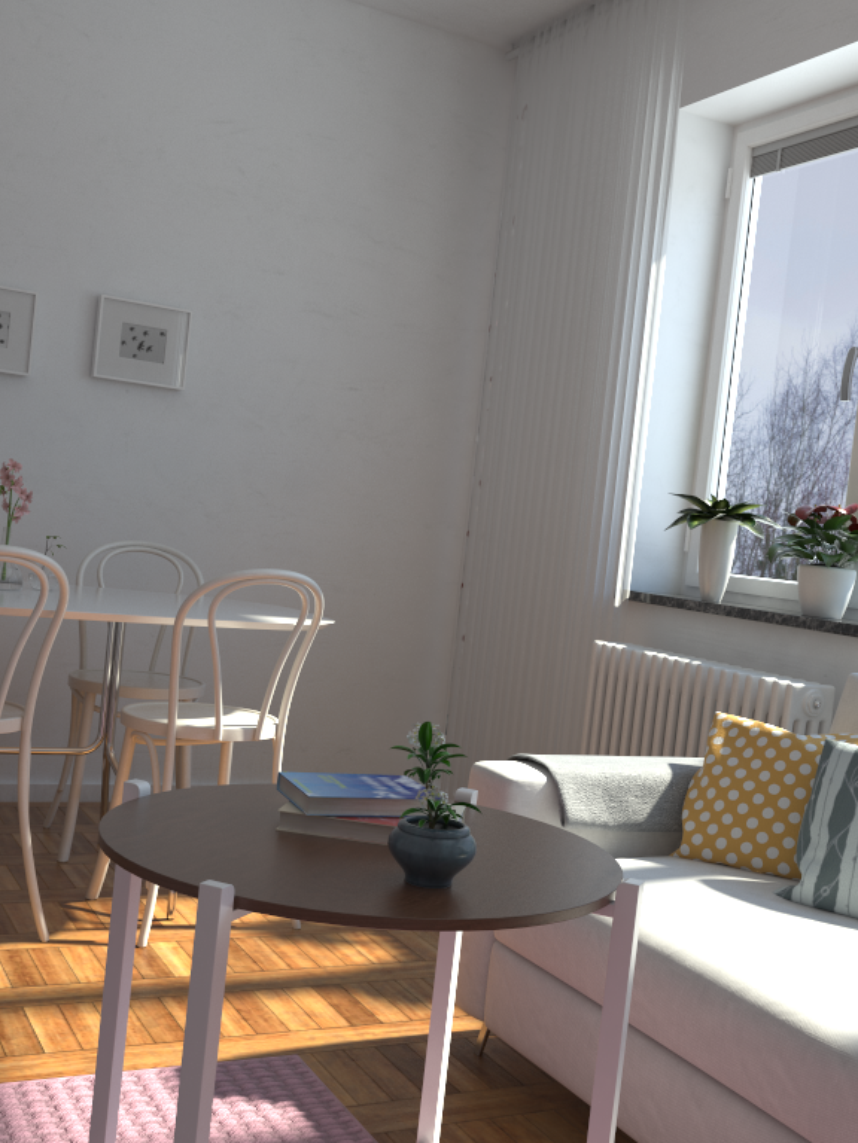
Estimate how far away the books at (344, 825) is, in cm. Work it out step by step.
Edges: (278, 816), (390, 832)
True span ≈ 14.1 cm
Span in the image = √((390 - 278)² + (832 - 816)²) = 113 px
Focal length ≈ 1320 px
Depth = focal length · true span / span in the image = 1320 · 14.1 / 113 = 164.7 cm
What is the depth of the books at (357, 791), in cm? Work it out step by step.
Edges: (278, 791), (419, 797)
True span ≈ 17.6 cm
Span in the image = √((419 - 278)² + (797 - 791)²) = 141 px
Depth = focal length · true span / span in the image = 1320 · 17.6 / 141 = 164.8 cm
